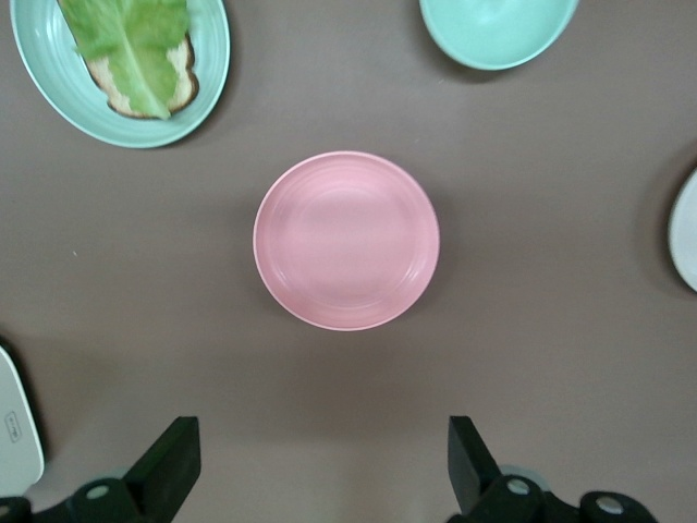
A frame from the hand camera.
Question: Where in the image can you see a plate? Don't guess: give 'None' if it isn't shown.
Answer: (345, 240)

